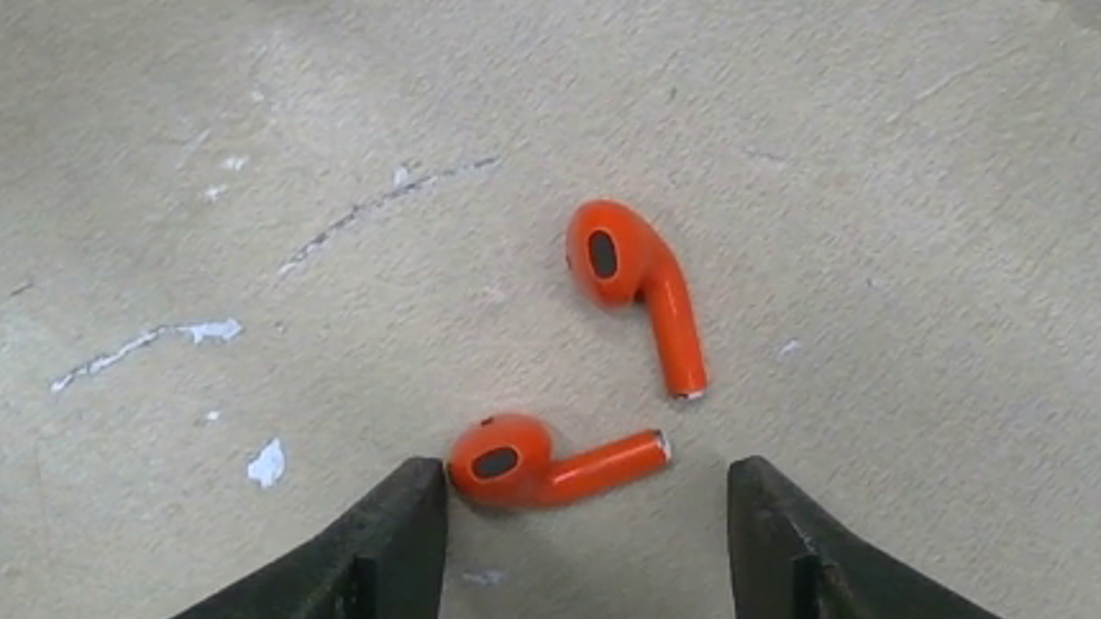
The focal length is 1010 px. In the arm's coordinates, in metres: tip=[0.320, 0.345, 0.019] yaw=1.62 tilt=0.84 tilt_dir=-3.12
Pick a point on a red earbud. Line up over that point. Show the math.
Red earbud: at (618, 257)
Spot straight below the gripper: (585, 475)
Gap right in the picture ≈ 0.005 m
Gap up in the picture ≈ 0.033 m
Picture right, in the arm's axes = (cos(yaw), sin(yaw)) = (cos(1.62), sin(1.62)) = (-0.049, 0.999)
Picture up, in the arm's axes = (-sin(yaw), cos(yaw)) = (-0.999, -0.049)
Move = gap right * picture right + gap up * picture up = 0.005 * (-0.049, 0.999) + 0.033 * (-0.999, -0.049) = (-0.033, 0.003) m
Target = tip + move = (0.320, 0.345) + (-0.033, 0.003) = (0.287, 0.348) m
Distance to move = sqrt((-0.033)^2 + 0.003^2) = 0.033 m
Lined up already (within 0.02 m)? 0.033 >= 0.02, so no
